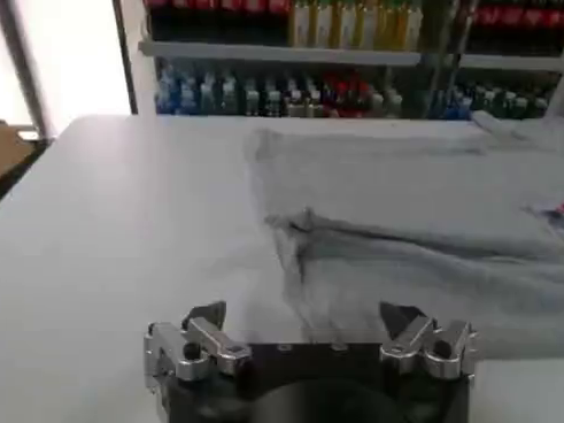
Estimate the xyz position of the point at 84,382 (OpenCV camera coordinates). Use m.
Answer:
(-0.110, 0.095, 0.208)

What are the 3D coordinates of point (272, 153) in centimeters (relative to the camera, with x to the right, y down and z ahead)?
(-1.1, -6.8, 44.8)

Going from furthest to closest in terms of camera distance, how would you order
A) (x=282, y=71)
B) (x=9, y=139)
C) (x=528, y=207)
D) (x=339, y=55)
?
(x=9, y=139) → (x=282, y=71) → (x=339, y=55) → (x=528, y=207)

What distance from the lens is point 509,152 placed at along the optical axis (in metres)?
0.49

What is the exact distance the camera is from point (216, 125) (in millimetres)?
505

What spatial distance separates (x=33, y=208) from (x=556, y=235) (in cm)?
47.4

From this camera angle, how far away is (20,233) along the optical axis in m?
0.31

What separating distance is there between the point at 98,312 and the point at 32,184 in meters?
0.19

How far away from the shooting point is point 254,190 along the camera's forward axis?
38.1cm

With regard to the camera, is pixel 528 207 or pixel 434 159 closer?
pixel 528 207

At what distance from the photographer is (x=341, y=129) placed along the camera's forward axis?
0.52 metres

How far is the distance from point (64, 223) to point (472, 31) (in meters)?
1.38

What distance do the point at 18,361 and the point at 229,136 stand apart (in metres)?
0.33

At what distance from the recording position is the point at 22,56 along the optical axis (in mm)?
1651

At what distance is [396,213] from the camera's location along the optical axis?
0.36 m

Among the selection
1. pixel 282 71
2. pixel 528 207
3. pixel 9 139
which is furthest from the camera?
pixel 9 139

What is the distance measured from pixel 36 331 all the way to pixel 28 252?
83 mm

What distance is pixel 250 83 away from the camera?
1.32 m

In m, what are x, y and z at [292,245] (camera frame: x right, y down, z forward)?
(0.009, 0.028, 0.313)

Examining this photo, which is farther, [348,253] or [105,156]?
[105,156]

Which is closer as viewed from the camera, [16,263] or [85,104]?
[16,263]

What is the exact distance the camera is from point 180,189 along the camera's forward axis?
0.38 metres

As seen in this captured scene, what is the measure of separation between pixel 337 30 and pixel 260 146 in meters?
0.89
